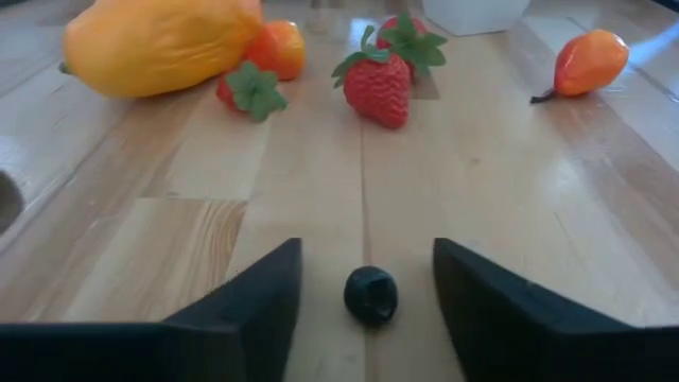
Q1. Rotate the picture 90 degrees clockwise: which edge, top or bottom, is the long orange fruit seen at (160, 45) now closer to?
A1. Top.

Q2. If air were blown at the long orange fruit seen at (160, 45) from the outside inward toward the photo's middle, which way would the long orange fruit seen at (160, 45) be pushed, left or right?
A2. Right.

